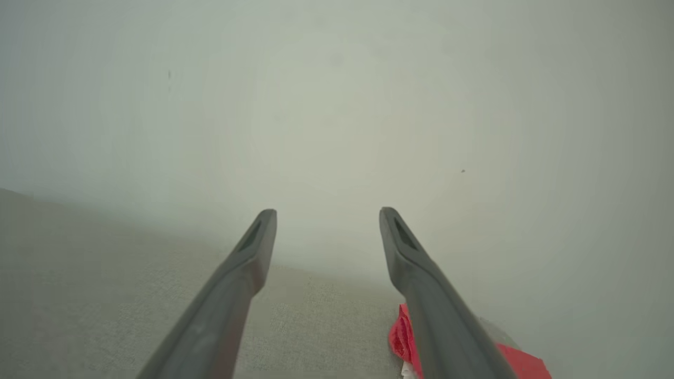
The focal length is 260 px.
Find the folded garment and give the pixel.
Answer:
(406,337)

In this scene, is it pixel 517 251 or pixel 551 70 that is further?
pixel 517 251

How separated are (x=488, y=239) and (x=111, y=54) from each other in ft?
2.656

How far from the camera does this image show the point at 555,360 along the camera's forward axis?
57.6cm

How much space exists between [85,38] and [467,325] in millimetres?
749

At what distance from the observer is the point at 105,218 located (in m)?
0.414

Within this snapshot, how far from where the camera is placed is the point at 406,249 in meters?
0.087

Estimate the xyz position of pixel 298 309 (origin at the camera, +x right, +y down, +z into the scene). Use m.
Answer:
(-0.054, 0.131, 0.338)

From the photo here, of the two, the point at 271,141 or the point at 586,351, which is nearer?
the point at 271,141

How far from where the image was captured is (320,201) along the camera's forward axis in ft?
1.688

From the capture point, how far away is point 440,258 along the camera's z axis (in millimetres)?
526

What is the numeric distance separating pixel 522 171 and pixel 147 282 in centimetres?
60.5

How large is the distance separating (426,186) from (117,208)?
2.248 feet

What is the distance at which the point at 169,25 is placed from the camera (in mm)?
441

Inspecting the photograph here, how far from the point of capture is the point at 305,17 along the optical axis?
16.39 inches

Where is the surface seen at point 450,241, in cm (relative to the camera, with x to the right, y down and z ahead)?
(22.1, 6.4, 51.2)

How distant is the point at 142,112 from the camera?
0.496 meters

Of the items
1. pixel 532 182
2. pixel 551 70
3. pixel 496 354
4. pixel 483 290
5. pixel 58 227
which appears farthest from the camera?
pixel 483 290
